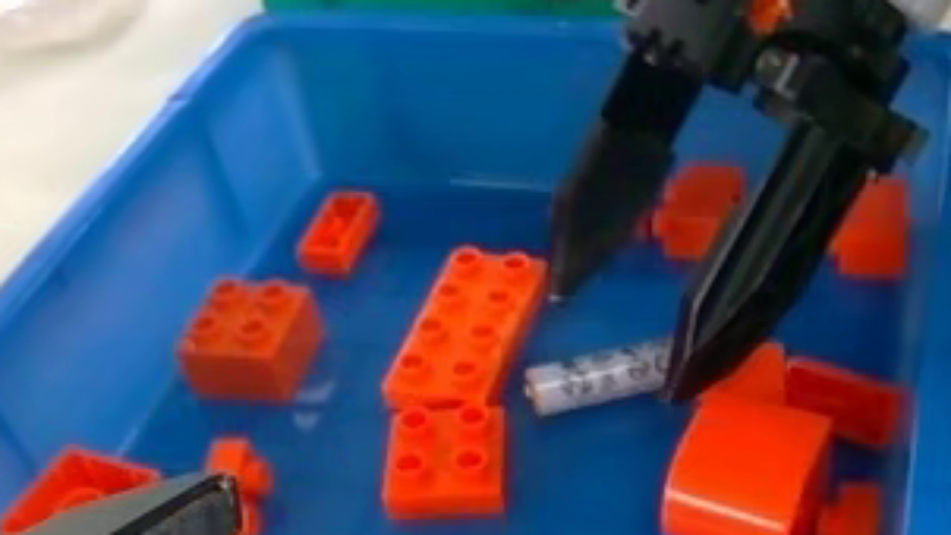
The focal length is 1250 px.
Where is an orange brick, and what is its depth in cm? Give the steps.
Location: (253, 338)
Edge pixels: (181, 341), (319, 341)
Size in the image = 319 - 181 = 138 px
True size ≈ 3.7 cm
Depth = focal length × true size / size in the image = 1250 × 3.7 / 138 = 33.5 cm
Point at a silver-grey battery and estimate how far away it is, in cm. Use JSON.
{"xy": [618, 372], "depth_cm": 31.8}
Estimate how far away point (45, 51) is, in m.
0.532
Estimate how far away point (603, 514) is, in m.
0.297
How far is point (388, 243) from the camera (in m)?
0.380
